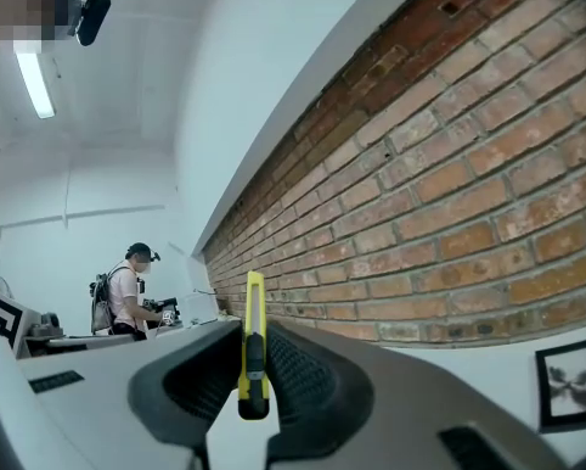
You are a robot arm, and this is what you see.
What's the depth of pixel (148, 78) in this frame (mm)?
1143 mm

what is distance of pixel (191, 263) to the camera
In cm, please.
184.6 cm

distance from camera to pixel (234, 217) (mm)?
1081 mm

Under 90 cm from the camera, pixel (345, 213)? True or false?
true

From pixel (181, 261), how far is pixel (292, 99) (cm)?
200.7 cm

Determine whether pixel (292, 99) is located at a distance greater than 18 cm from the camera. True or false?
true

